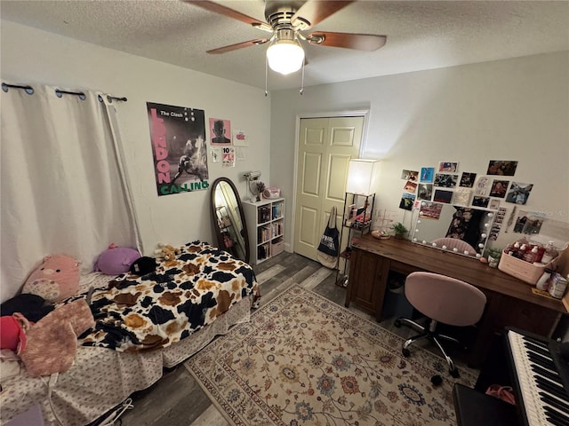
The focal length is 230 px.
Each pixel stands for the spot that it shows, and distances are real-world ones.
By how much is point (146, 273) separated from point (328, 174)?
2230mm

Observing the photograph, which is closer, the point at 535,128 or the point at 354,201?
the point at 535,128

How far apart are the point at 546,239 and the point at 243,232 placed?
9.37ft

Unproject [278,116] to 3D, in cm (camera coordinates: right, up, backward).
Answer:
(-8, 134, -319)

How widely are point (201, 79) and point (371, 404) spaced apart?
318 cm

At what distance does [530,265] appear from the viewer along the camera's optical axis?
1.66 meters

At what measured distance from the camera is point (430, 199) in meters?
2.21

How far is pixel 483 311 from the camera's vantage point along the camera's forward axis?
5.03 ft

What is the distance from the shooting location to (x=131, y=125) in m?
2.04

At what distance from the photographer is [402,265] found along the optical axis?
195 cm

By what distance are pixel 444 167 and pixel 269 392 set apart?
233 cm

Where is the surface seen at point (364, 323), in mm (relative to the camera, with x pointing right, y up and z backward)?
(754, -1049, -2182)

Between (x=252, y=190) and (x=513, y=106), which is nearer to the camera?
(x=513, y=106)

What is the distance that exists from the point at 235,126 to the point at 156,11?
160 cm

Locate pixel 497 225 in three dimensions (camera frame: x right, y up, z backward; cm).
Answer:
(179, -11, -194)

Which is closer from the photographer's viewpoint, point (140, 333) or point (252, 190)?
point (140, 333)

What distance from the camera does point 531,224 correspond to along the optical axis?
5.91ft

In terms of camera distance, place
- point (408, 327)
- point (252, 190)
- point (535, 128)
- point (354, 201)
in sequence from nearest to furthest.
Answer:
1. point (535, 128)
2. point (408, 327)
3. point (354, 201)
4. point (252, 190)

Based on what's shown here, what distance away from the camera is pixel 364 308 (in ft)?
7.73

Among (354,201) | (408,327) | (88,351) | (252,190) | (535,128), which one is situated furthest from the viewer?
(252,190)

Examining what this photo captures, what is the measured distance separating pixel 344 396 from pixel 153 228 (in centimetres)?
222

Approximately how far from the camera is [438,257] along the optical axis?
2.04 metres

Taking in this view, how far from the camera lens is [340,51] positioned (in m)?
1.68
